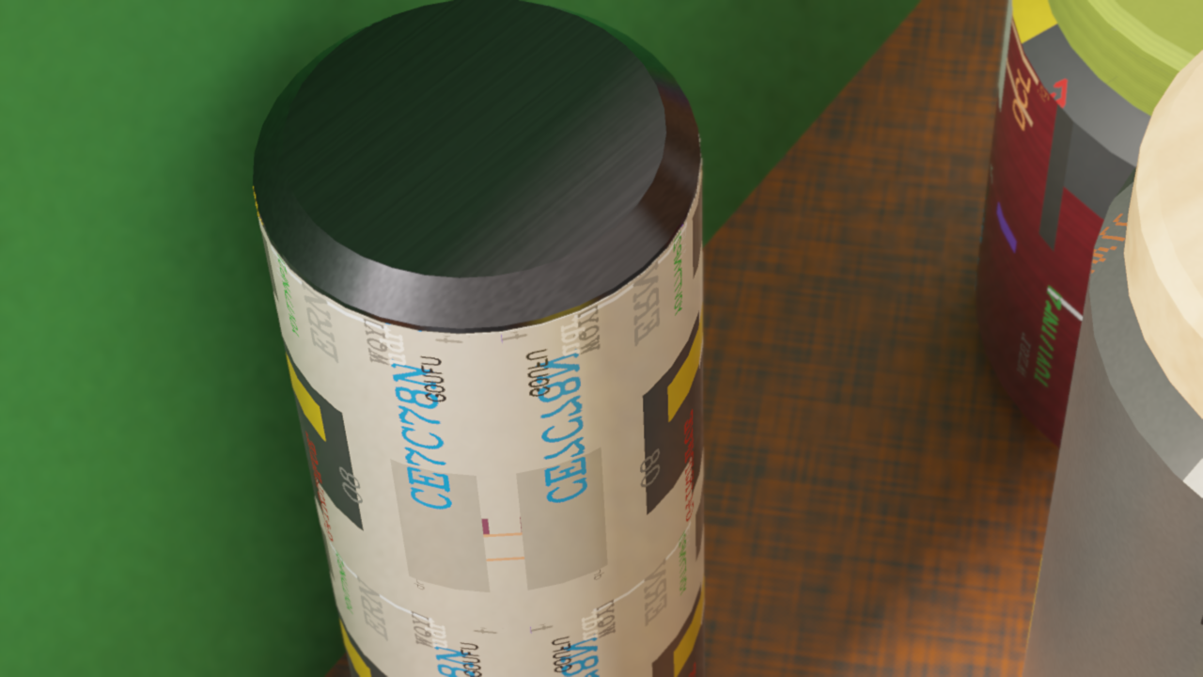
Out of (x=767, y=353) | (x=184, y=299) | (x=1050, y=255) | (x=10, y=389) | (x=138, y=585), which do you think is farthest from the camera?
(x=767, y=353)

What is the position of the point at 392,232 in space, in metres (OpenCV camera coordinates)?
(-0.024, -0.012, 0.298)

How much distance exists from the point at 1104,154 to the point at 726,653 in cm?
10.1

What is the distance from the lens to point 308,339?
0.310 metres

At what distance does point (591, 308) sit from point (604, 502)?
3.8 centimetres

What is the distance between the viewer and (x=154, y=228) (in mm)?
321

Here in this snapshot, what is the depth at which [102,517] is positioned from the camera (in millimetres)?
340

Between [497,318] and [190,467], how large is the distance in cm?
7.7

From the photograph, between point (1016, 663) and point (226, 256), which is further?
point (1016, 663)

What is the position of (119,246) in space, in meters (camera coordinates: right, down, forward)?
(-0.058, -0.011, 0.316)

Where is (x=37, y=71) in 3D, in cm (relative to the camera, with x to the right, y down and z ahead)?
(-6.2, -2.9, 28.8)

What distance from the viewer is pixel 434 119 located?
30.9 centimetres

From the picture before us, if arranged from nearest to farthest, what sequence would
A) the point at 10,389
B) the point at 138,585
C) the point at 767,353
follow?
the point at 10,389 < the point at 138,585 < the point at 767,353

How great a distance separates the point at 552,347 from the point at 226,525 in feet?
0.289

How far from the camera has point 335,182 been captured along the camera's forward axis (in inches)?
11.93

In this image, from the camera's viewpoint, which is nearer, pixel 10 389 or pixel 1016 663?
pixel 10 389

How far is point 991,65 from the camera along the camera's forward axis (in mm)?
499

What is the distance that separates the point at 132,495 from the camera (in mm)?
344

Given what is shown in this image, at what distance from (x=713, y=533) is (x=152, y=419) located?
0.401 ft

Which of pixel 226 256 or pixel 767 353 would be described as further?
pixel 767 353

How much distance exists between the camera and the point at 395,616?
1.139 feet

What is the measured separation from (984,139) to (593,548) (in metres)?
0.182

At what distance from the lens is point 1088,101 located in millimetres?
381
